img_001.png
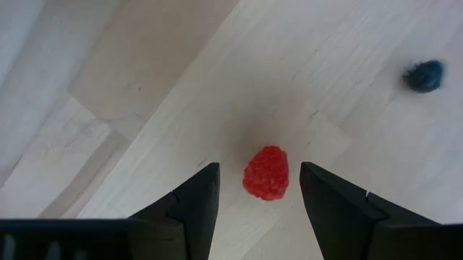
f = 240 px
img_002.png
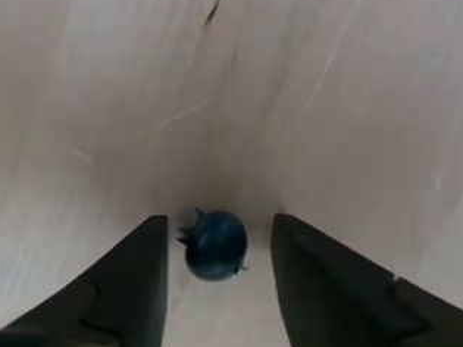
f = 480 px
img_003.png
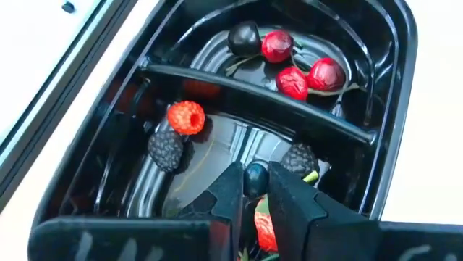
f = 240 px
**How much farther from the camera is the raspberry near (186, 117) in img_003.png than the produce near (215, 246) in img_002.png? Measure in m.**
0.054 m

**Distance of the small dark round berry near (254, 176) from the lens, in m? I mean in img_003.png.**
0.099 m

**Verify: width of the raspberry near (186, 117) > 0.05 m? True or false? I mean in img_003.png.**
false

